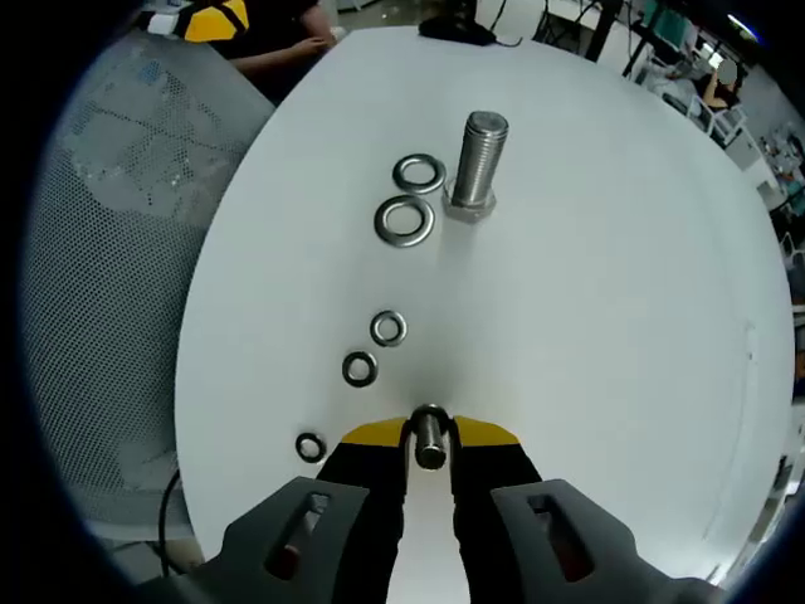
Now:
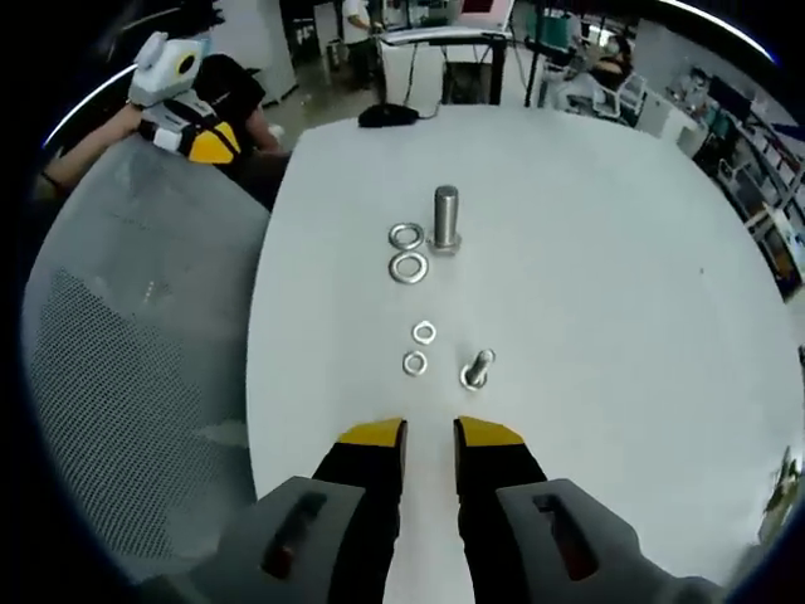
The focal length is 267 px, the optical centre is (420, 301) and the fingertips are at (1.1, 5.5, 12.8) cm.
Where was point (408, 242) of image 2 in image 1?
[418, 183]
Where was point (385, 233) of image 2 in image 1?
[393, 163]
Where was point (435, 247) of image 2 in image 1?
[452, 202]
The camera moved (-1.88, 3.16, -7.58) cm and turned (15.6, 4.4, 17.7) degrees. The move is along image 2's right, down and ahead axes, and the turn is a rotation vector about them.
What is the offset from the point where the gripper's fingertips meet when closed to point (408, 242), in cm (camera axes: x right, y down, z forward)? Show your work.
In image 1: (418, 183)
Lens distortion: small
Without the rotation = (418, 183) rotated by (-15.6, -4.4, -17.7) degrees = (376, 269)
Disparity in x = 376 - 408 = -32 px
Pixels from centre = 376 - 420 = -44 px
Depth = (focal length * move right - pixels from centre * move ahead) / disparity = (267 * (-1.88) - (-44) * (-7.58)) / (-32) = (-501.96 - 333.52) / (-32) = -835.48 / (-32) = 26.1 cm
Right of the camera: about -1.3 cm
Down from the camera: about -5.9 cm
Offset = (right, down, depth) - fingertips = (-1.3, -5.9, 26.1) - (1.1, 5.5, 12.8) = (-2.4, -11.4, 13.3) cm
Between the fingers? no
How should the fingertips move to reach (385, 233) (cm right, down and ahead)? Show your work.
In image 1: (393, 163)
Lens distortion: too large to triangulate
Depth: about 26.7 cm
Right of the camera: about -3.6 cm
Down from the camera: about -7.0 cm
Offset = (right, down, depth) - fingertips = (-3.6, -7.0, 26.7) - (1.1, 5.5, 12.8) = (-4.7, -12.5, 13.9) cm
Between the fingers? no
